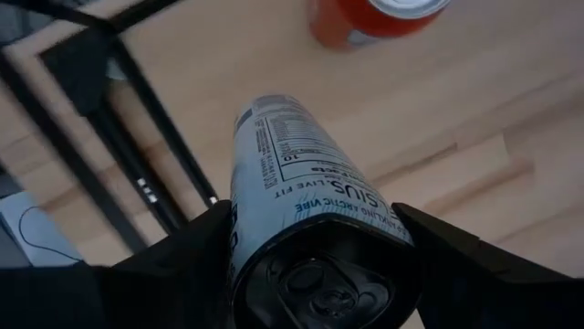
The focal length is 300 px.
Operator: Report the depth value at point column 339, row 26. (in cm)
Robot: 16.6
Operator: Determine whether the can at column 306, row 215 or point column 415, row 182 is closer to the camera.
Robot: can at column 306, row 215
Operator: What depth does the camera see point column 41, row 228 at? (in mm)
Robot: 326
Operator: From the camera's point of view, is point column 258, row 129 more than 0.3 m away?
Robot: no
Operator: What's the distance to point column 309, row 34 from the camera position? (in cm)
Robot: 24.3
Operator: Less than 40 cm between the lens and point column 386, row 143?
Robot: yes
